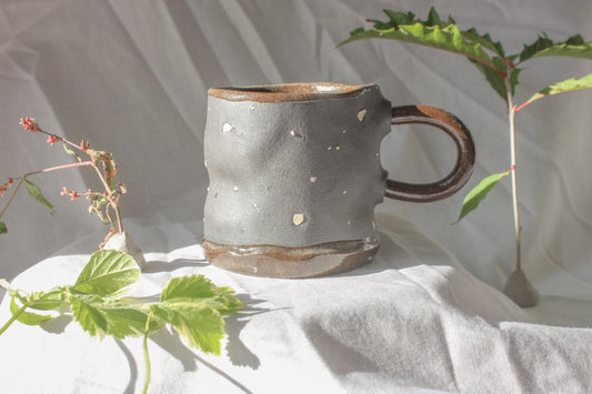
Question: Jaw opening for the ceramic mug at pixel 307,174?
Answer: 9 cm

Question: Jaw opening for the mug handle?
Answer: 5 cm

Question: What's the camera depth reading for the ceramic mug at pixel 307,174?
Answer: 47 cm

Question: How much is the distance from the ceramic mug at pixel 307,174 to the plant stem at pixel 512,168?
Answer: 15 cm

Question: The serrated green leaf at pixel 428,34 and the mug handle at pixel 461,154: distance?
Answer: 6 cm

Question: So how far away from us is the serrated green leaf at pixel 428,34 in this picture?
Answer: 51 cm

